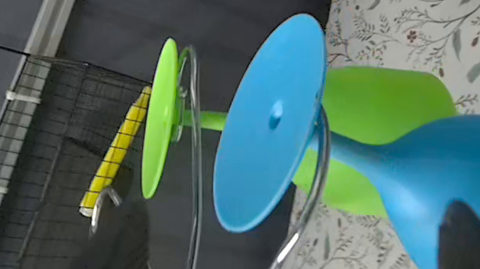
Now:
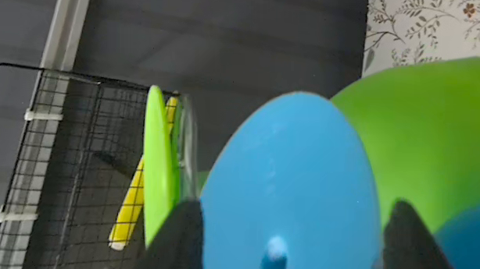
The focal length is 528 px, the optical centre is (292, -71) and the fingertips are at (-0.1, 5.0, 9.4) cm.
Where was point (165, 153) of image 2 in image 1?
[171, 86]
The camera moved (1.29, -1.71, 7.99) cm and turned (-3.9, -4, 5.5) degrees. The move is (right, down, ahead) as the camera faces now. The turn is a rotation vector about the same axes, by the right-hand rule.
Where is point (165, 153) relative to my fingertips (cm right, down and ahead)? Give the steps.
In image 1: (171, 86)
Lens distortion: small
Corrected for the turn = (171, 86) rotated by (3.9, 4, -5.5) degrees = (224, 55)
Parallax in y = 55 − 153 = -98 px
Pixels from centre = 55 − (-71) = 126 px
Depth = (focal length × move down − pixels from centre × move ahead) ÷ parallax = (528 × (-1.71) − 126 × 7.99) ÷ (-98) = (-902.88 − 1006.74) ÷ (-98) = -1909.62 ÷ (-98) = 19.5 cm
Right of the camera ≈ -4.7 cm
Down from the camera ≈ 7.8 cm
Offset = (right, down, depth) − fingertips = (-4.7, 7.8, 19.5) − (-0.1, 5.0, 9.4) = (-4.6, 2.8, 10.1) cm
Between the fingers? no
